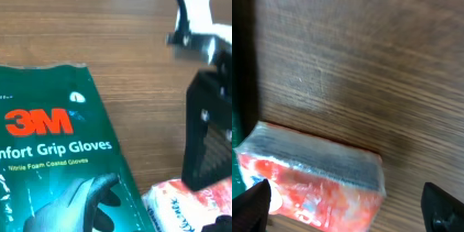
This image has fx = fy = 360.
Pixel (113,144) lies at roughly 30.7 centimeters from the camera.
In this photo, of pixel (61,0) and pixel (95,148), the one closer to the camera is pixel (95,148).
Taking depth into account, the glove pack at (41,163) and pixel (87,13) are 25.2 centimeters apart.
Comparing pixel (40,15) with pixel (34,184), the object at greater depth is pixel (40,15).
The distance from the camera to the glove pack at (41,163) is 27.0 centimeters.
